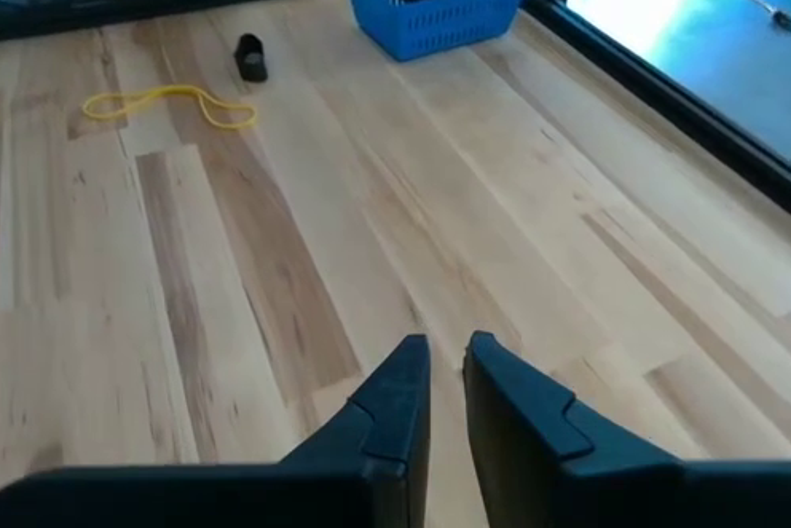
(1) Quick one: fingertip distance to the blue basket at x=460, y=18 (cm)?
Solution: About 43.2 centimeters from the blue basket at x=460, y=18.
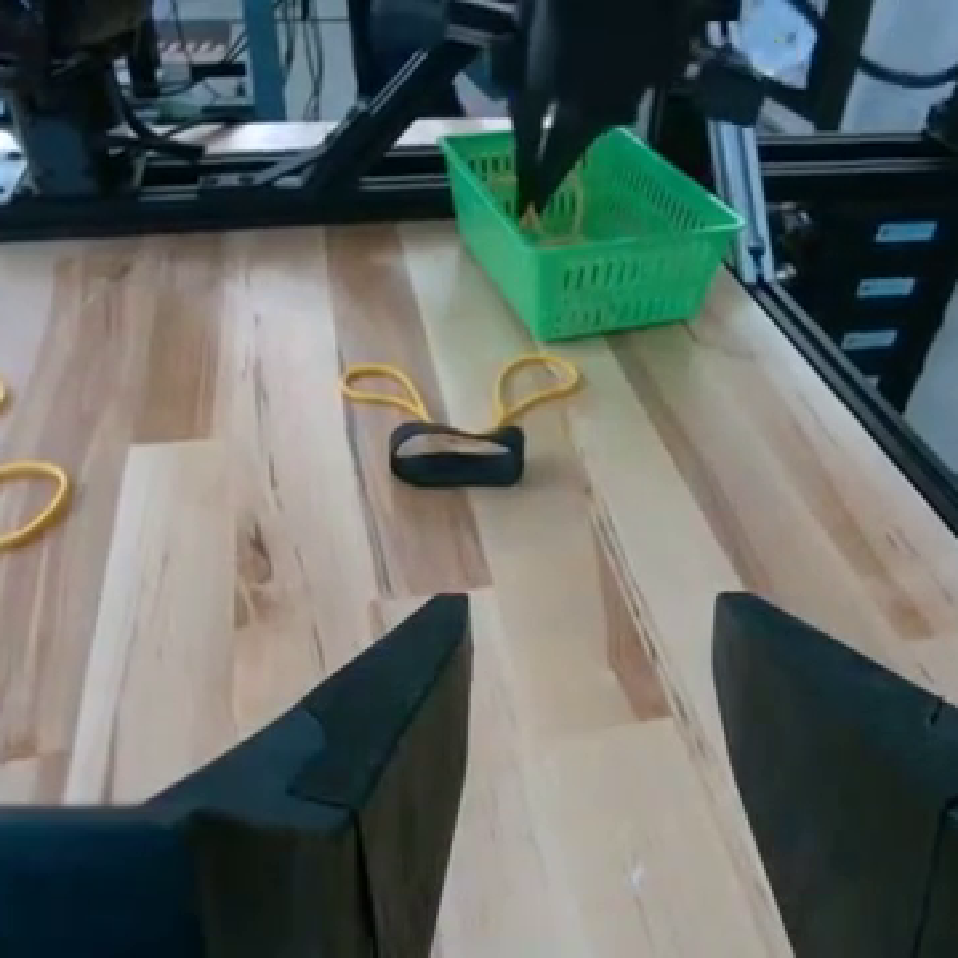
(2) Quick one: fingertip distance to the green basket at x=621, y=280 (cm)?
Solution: About 32.5 centimeters from the green basket at x=621, y=280.
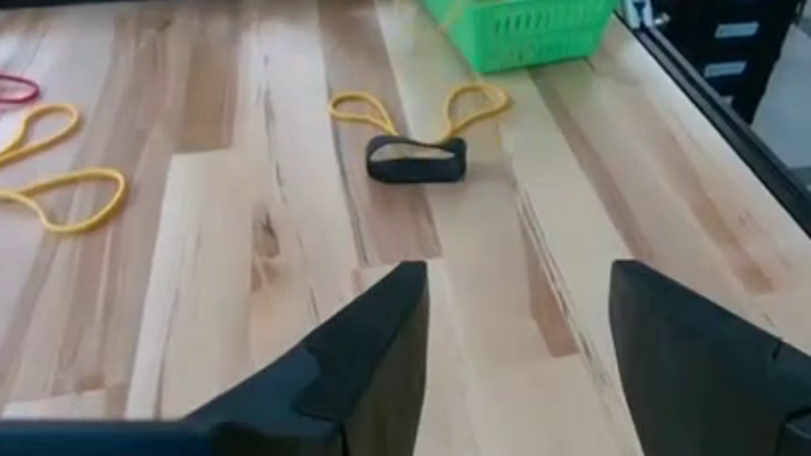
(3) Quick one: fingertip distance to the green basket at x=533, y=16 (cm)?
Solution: About 32.0 centimeters from the green basket at x=533, y=16.
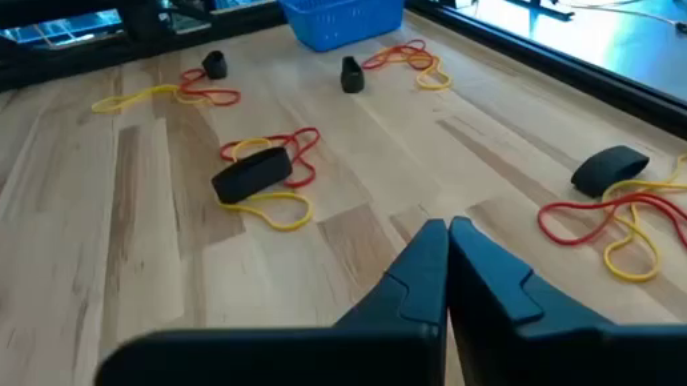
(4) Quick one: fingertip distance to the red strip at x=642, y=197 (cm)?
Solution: About 21.9 centimeters from the red strip at x=642, y=197.
